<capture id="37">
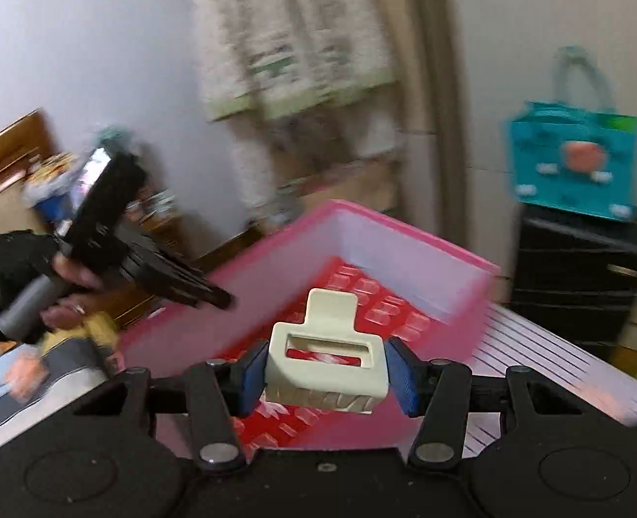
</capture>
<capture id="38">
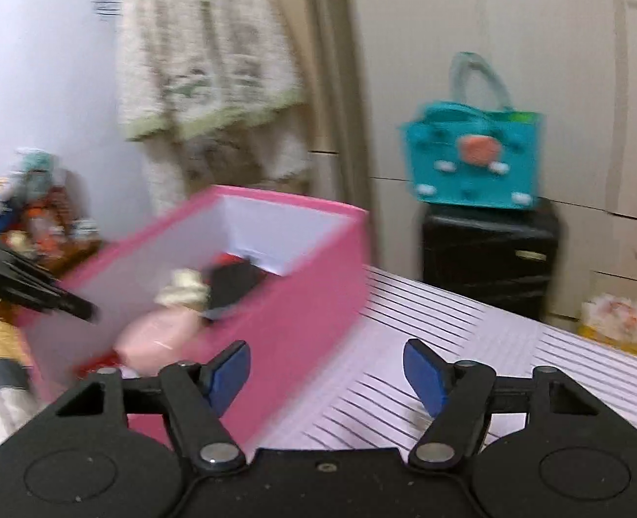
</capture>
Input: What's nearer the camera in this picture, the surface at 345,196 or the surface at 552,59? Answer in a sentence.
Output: Of the surface at 345,196 and the surface at 552,59, the one in front from the camera's view is the surface at 552,59.
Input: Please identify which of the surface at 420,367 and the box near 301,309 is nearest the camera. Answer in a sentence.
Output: Between the surface at 420,367 and the box near 301,309, the one closer to the camera is the surface at 420,367.
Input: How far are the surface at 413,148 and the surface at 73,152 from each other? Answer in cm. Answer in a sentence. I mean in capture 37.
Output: The actual distance between the surface at 413,148 and the surface at 73,152 is close to 125.7 cm.
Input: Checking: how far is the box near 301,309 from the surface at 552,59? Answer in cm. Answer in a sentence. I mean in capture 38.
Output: The box near 301,309 and the surface at 552,59 sit about 84.1 cm from each other.
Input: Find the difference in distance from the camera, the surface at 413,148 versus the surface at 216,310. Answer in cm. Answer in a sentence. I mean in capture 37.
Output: Subtracting the depth of the surface at 216,310 from that of the surface at 413,148 gives 87.6 cm.
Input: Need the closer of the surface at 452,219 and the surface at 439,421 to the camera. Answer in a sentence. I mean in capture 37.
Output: When the surface at 452,219 and the surface at 439,421 are compared by distance to the camera, the closer is the surface at 439,421.
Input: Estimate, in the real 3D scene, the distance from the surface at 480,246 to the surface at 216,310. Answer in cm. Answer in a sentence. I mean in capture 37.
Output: A string stretched from the surface at 480,246 to the surface at 216,310 would measure 99.4 cm.
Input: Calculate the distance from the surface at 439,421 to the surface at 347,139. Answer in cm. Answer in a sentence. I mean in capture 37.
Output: A straight line from the surface at 439,421 to the surface at 347,139 would be 127.0 cm long.
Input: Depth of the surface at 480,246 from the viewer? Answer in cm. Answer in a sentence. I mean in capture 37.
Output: The surface at 480,246 has a depth from the camera of 111.4 cm.
